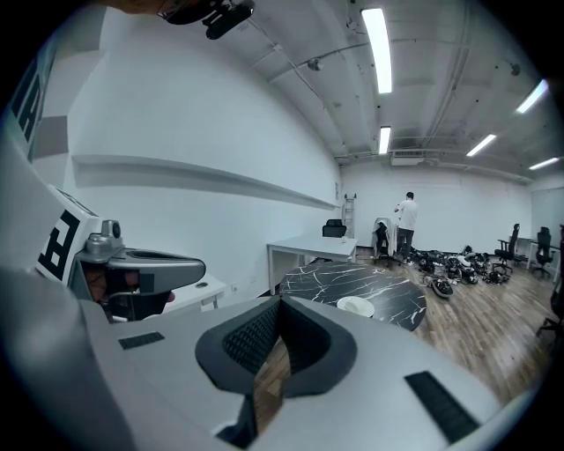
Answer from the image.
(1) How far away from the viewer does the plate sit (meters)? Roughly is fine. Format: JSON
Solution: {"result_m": 0.5}
